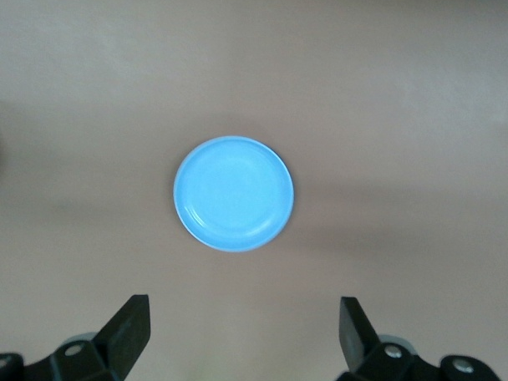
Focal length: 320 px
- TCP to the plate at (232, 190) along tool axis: 40.0cm
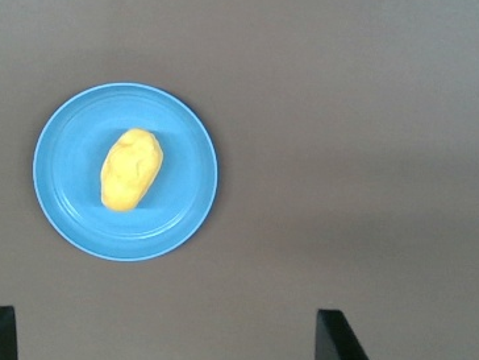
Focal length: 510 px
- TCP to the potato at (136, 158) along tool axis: 35.1cm
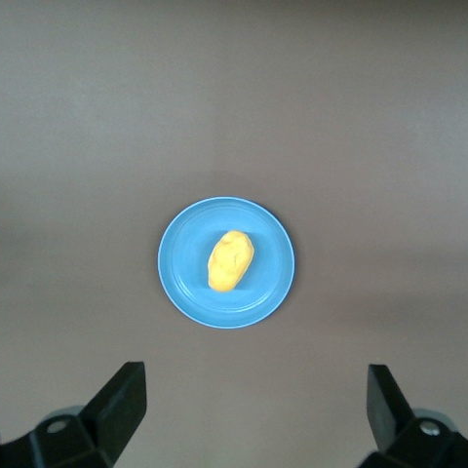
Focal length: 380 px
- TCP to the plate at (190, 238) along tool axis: 40.4cm
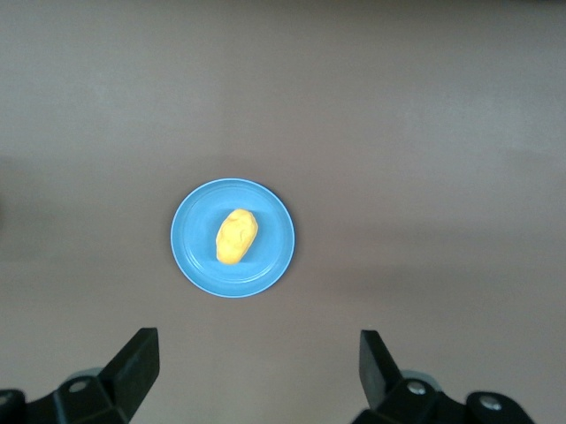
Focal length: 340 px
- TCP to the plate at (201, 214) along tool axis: 40.4cm
